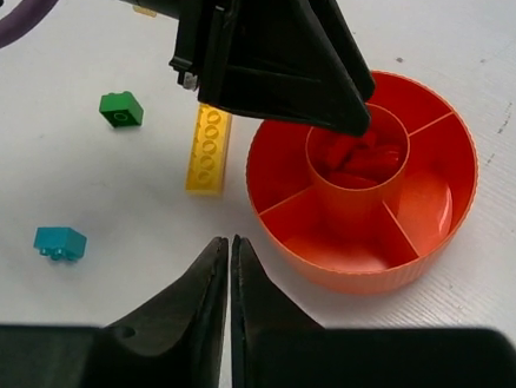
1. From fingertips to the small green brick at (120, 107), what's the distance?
335mm
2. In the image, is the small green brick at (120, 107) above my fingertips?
yes
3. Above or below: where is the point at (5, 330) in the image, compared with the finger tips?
below
